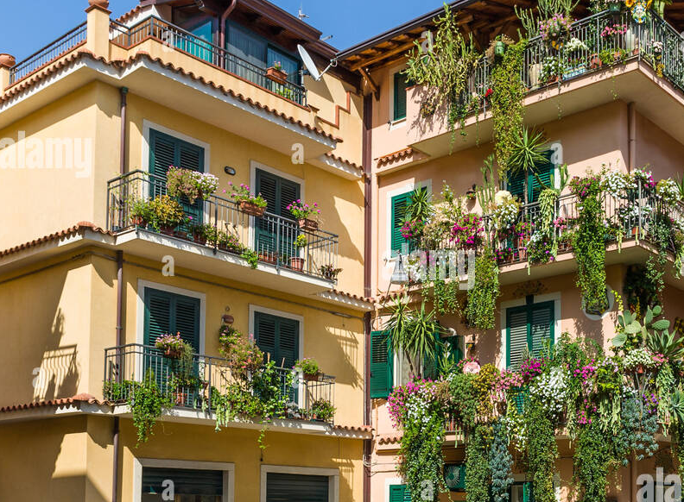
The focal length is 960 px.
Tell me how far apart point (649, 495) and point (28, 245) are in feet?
42.1

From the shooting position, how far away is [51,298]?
62.7ft

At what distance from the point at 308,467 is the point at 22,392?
20.5 feet

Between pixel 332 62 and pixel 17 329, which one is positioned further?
pixel 332 62

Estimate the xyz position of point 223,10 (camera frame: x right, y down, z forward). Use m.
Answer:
(-2.60, -5.30, 21.91)

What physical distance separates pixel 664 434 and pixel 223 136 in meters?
11.1

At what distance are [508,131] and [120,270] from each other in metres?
8.22

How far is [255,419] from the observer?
1918cm

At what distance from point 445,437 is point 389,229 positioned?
5.94m

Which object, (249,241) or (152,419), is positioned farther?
(249,241)

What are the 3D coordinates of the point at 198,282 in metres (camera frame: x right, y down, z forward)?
(-2.94, 0.66, 20.04)

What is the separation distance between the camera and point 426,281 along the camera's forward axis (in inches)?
827

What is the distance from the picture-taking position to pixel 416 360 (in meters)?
21.5

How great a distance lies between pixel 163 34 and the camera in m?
21.1

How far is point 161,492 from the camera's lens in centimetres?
1868

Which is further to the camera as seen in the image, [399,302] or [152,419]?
[399,302]

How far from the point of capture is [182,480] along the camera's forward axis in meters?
19.1

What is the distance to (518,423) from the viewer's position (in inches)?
716

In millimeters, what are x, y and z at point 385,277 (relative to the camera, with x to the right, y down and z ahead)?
(1060, 638, 23236)

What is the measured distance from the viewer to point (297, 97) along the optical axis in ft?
76.1

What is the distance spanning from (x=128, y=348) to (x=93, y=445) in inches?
76.1
